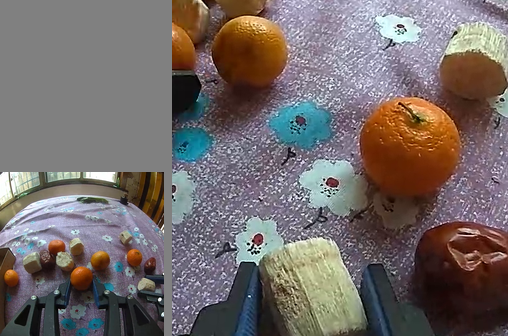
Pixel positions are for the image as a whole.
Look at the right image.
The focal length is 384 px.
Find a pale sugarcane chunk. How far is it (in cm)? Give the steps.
Position in the image: (313, 294)
Edge pixels: (271, 310), (351, 278)
Size in pixels = sqrt((351 - 271)^2 + (310 - 278)^2) = 86 px
Real size ≈ 2.4 cm
Depth = focal length * real size / size in pixels = 384 * 2.4 / 86 = 10.7 cm
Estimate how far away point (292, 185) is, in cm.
14.7
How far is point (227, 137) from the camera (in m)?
0.158
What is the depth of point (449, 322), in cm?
11.4
